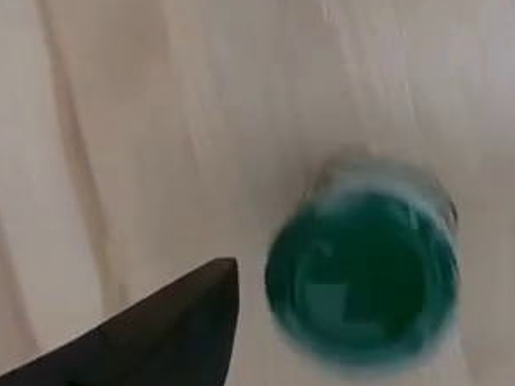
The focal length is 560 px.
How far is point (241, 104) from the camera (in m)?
0.230
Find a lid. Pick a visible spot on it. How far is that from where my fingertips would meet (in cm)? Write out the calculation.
Where the fingertips would meet: at (394, 277), depth ≈ 10.9 cm
Lid: at (360, 280), depth ≈ 12.4 cm
Forward = object depth − fingertip depth = 12.4 − 10.9 = 1.5 cm
Right of the fingertips ≈ -0.6 cm
Down from the fingertips ≈ 0.3 cm
Distance = √(forward² + right² + down²) = √(1.5² + (-0.6)² + 0.3²) = 1.6 cm
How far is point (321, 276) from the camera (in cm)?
12.5
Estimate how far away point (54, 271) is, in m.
0.246
